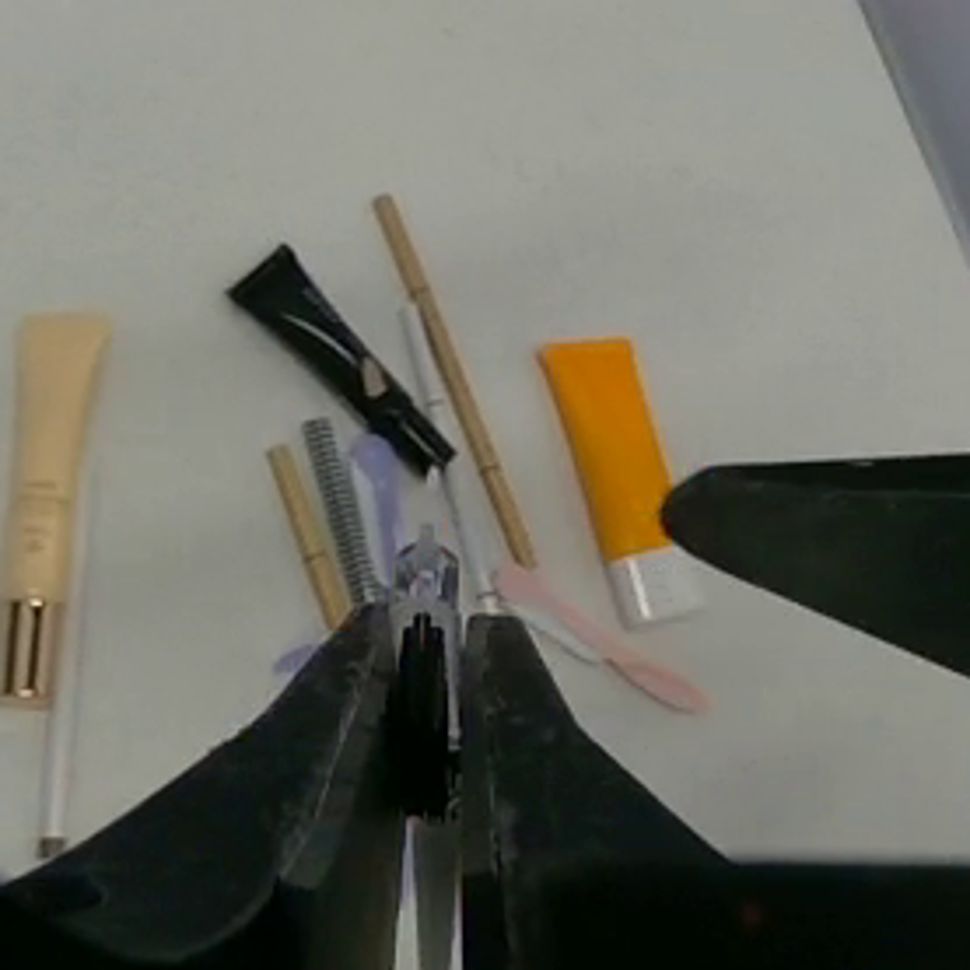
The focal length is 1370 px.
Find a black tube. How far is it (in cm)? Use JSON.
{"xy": [274, 288], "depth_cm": 47.7}
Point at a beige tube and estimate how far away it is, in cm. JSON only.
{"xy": [57, 365], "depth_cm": 42.8}
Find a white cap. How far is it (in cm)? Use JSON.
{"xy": [656, 586], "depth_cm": 52.5}
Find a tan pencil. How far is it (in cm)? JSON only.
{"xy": [383, 208], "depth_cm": 52.0}
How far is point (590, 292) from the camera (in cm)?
56.7
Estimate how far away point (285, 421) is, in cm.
47.7
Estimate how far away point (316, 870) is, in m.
0.083
